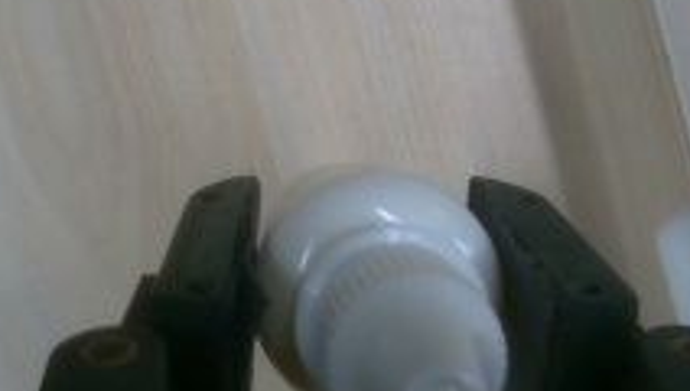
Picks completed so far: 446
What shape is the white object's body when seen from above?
Round
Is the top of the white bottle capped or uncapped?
Capped
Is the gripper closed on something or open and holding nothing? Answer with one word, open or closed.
Closed
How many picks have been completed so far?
446 picks
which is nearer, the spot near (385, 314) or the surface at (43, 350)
spot near (385, 314)
